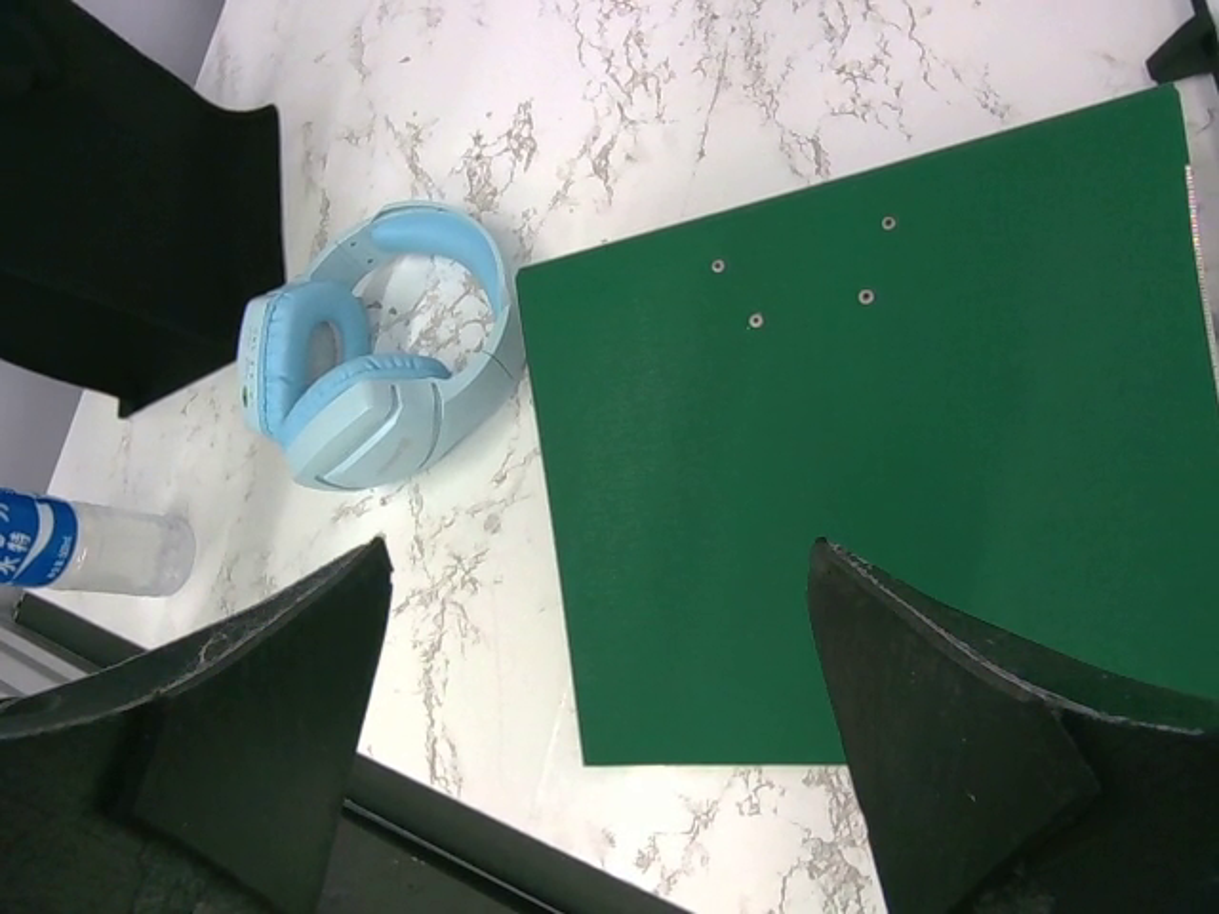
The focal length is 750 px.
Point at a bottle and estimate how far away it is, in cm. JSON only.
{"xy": [58, 543], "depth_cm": 50.7}
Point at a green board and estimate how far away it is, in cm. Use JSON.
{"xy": [997, 429], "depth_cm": 33.2}
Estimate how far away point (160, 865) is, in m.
0.074
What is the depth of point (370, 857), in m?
0.465
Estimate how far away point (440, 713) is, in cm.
47.1
